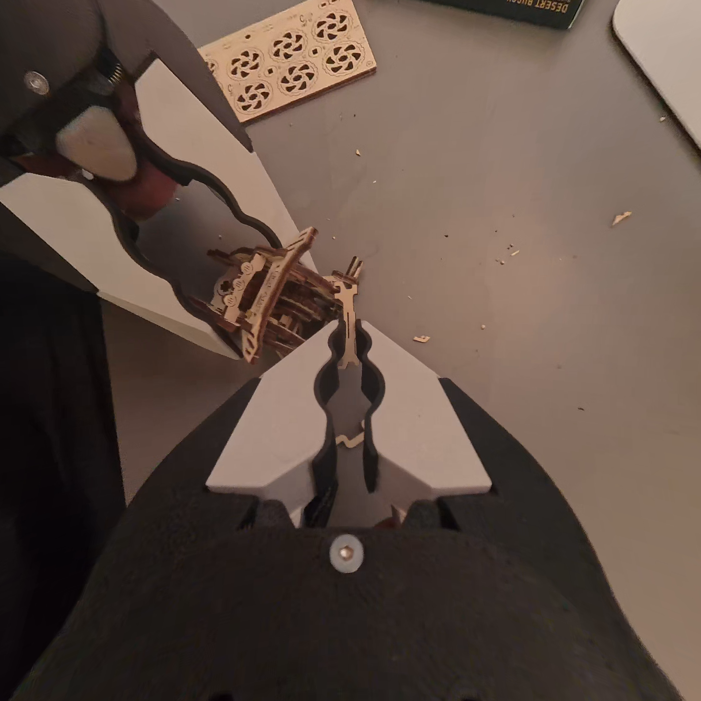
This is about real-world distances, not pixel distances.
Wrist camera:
The segment joining pixel x=595, y=270 and pixel x=250, y=629 has a length of 8.3 in.
Measured point to point, pixel x=457, y=56 and pixel x=698, y=126 are 5.9 in apart.
The range from the camera to pixel x=362, y=107 is 8.3 in.
Of pixel x=250, y=629 and pixel x=71, y=124, the more remote from the camera is pixel x=71, y=124.
Of pixel x=457, y=56 and pixel x=698, y=126, nearest the camera position is pixel x=698, y=126.
The z-distance from the camera to pixel x=545, y=243 is 6.8 in.
The distance between the lens and pixel x=595, y=270 is 6.5 in.
